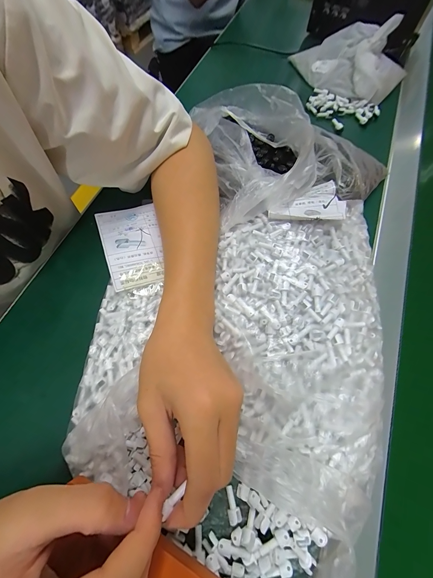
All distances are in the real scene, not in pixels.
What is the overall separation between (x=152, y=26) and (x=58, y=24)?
2.580ft

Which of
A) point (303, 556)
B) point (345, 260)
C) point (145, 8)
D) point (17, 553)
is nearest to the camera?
point (17, 553)

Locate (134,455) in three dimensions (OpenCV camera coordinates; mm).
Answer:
(-66, 134, 199)

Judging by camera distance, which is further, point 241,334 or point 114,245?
point 114,245

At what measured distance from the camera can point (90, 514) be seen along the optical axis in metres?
0.12

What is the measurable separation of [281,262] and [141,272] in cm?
14.1

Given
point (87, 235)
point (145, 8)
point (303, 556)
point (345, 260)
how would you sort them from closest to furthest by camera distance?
point (303, 556), point (345, 260), point (87, 235), point (145, 8)

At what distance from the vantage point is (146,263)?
0.851 feet

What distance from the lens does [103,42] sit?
199mm

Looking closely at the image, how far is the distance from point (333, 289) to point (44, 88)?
0.903 feet

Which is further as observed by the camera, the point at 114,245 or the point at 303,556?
the point at 114,245

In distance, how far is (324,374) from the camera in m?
0.21

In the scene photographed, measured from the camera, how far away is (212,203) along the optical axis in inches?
10.40

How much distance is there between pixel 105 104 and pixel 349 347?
0.945 feet

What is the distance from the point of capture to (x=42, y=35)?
0.16 m

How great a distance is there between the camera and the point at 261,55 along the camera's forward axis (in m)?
0.50

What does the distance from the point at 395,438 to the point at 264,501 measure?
118.8cm

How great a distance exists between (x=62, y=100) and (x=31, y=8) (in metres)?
0.04

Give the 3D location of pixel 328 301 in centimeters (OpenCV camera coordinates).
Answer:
(10.3, 1.2, 22.7)

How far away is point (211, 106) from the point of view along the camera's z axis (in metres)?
0.34

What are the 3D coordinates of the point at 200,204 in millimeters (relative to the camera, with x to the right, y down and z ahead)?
(-16, -87, 255)

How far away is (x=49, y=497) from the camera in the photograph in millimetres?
128

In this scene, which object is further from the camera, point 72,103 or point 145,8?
point 145,8
